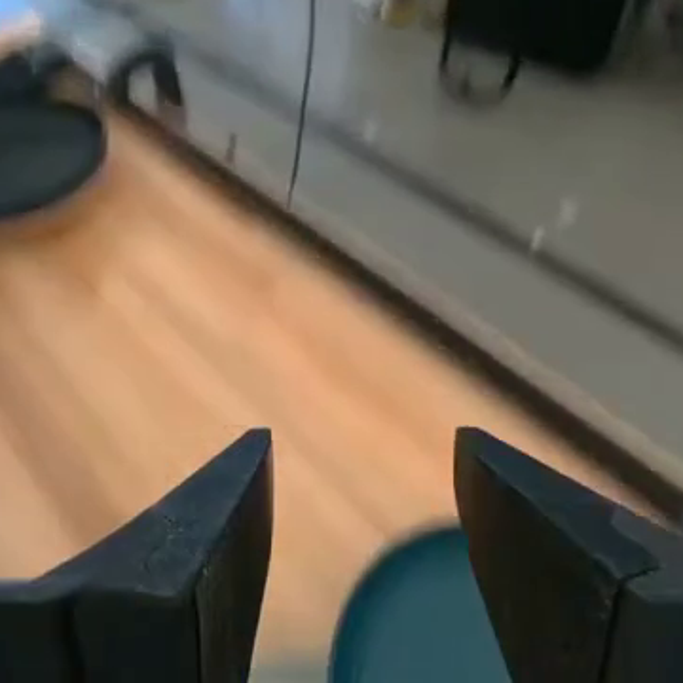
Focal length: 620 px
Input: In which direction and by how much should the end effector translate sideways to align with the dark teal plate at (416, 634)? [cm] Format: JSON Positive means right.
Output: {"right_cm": 4.3}
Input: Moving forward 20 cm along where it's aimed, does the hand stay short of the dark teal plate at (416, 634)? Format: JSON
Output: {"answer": false}
